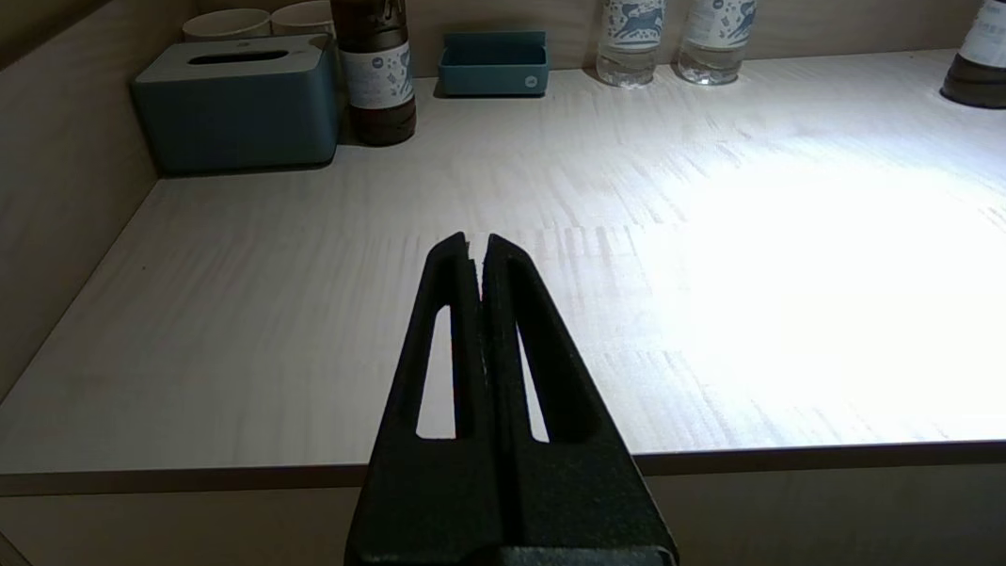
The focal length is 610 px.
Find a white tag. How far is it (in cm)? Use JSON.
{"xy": [375, 72], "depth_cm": 53.9}
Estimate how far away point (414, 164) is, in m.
0.555
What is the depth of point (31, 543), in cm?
36.0
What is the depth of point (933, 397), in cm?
32.1
